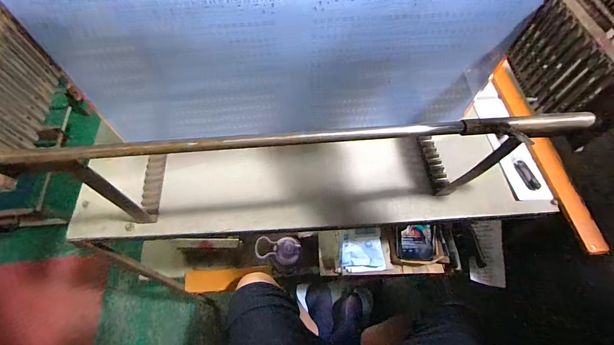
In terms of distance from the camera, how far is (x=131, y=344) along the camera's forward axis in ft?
3.344

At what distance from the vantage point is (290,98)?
50.6cm

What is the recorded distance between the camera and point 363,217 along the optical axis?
49.4cm

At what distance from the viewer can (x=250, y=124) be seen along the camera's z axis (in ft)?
1.781

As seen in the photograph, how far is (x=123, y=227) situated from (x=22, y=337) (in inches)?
38.87

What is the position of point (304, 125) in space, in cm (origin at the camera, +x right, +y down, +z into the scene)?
(-0.4, -8.3, 53.3)

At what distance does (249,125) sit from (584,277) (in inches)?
24.98

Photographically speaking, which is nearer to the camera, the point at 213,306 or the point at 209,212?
the point at 209,212

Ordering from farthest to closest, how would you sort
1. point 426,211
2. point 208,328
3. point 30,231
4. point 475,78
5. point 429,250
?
point 30,231 → point 208,328 → point 429,250 → point 426,211 → point 475,78

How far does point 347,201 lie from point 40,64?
16.84 inches

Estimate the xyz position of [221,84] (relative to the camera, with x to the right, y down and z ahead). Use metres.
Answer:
(-0.136, -0.141, 0.488)

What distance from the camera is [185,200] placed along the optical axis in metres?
0.489

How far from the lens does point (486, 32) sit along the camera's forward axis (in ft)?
1.218

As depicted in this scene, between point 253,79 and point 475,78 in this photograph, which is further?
point 253,79

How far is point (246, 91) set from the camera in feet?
1.644

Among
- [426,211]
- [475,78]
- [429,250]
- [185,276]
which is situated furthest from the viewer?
[185,276]

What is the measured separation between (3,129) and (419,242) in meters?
0.667

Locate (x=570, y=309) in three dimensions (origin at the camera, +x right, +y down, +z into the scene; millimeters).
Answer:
(464, 242, 538)

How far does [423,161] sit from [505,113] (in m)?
0.210

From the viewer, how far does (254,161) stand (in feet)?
1.761

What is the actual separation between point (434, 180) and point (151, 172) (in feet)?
1.506

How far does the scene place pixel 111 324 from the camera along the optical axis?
3.368ft

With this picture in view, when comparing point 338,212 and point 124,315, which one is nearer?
point 338,212
